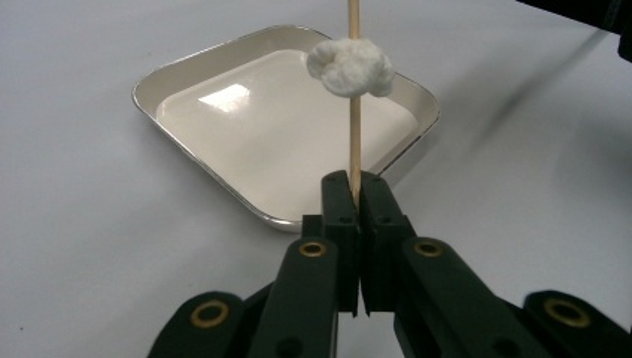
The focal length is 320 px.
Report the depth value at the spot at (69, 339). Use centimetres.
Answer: around 11.9 cm
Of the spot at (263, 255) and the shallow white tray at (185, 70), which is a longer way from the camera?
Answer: the shallow white tray at (185, 70)
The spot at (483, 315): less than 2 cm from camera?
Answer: no
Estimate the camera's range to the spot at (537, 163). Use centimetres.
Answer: around 21.4 cm
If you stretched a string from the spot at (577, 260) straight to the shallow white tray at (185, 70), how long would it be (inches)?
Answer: around 10.0 in
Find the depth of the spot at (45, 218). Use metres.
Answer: around 0.149 m
